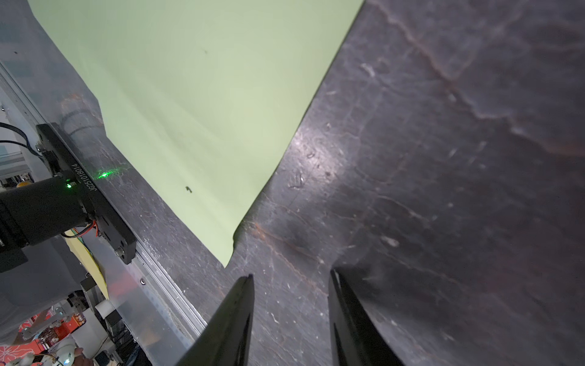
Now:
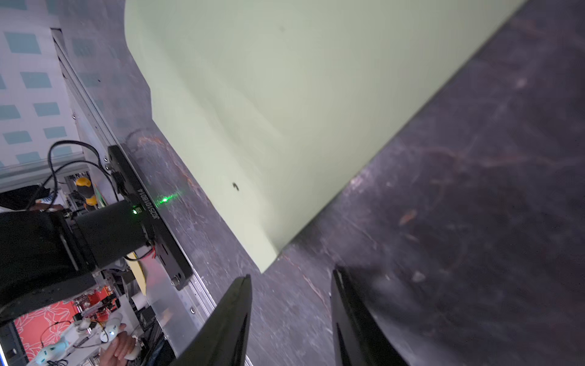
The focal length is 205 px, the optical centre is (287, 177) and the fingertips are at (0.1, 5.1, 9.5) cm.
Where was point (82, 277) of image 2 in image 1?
[8, 252]
